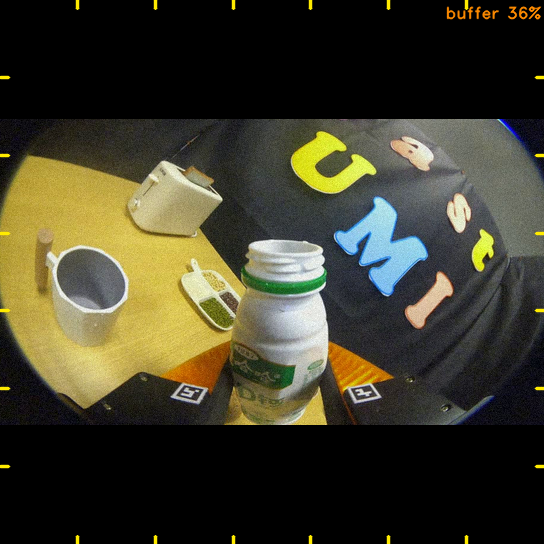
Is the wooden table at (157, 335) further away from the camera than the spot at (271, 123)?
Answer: no
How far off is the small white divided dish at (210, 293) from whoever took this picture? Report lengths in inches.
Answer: 16.2
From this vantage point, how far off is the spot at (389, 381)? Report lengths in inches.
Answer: 2.6
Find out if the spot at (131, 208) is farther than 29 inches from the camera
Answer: no
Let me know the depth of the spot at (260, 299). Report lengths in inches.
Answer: 3.4
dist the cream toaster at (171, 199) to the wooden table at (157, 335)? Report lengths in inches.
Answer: 12.0
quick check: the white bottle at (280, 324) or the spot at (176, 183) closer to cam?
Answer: white bottle at (280, 324)
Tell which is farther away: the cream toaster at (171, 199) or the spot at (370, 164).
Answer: spot at (370, 164)
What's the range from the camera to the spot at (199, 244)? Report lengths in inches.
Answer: 23.6
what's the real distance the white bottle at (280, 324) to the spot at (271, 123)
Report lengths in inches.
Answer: 42.2
